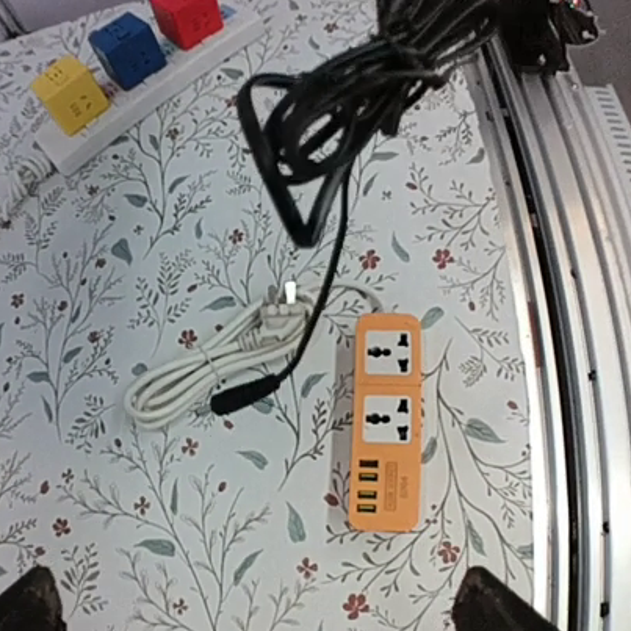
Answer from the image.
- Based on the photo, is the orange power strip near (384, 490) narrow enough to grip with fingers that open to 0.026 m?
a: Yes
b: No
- b: No
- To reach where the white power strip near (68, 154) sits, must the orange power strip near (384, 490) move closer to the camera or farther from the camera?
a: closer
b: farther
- b: farther
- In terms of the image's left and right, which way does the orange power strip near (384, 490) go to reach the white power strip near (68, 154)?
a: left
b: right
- a: left
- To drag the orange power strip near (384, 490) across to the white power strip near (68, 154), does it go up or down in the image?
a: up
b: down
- a: up
